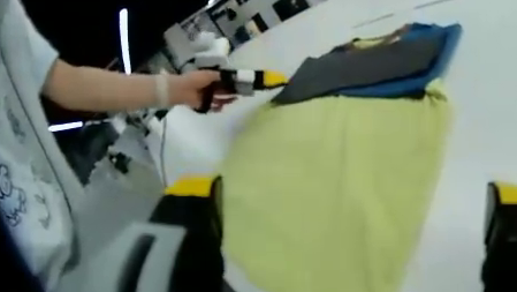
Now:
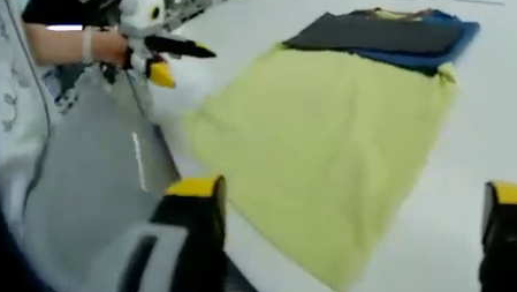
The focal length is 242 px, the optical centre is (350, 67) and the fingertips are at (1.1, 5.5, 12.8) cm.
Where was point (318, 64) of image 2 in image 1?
[307, 115]
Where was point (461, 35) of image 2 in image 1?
[444, 42]
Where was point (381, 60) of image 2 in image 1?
[367, 95]
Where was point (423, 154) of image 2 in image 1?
[427, 189]
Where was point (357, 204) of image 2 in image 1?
[365, 258]
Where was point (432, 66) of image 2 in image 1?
[419, 87]
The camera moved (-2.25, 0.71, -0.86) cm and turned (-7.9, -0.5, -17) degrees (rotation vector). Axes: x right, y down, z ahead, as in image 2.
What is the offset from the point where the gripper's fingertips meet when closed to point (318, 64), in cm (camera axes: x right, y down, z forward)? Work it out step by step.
Match in image 1: (307, 115)
Lens distortion: too large to triangulate
Estimated depth ~ 37.1 cm
Right of the camera = (x - centre x) * depth / focal length = (318 - 350) * 37.1 / 242 = -4.9 cm
Down from the camera = (y - centre y) * depth / focal length = (64 - 67) * 37.1 / 242 = -0.5 cm
Offset = (right, down, depth) - fingertips = (-4.9, -0.5, 37.1) - (1.1, 5.5, 12.8) = (-6.0, -6.0, 24.3) cm
If I closed now, would that point be between the fingertips? no
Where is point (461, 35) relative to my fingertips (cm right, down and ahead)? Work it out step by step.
Match in image 1: (444, 42)
Lens distortion: too large to triangulate
Estimated depth ~ 32.5 cm
Right of the camera ~ 16.1 cm
Down from the camera ~ -4.7 cm
Offset = (right, down, depth) - fingertips = (16.1, -4.7, 32.5) - (1.1, 5.5, 12.8) = (15.0, -10.2, 19.7) cm
If I closed now, would that point be between the fingertips? no
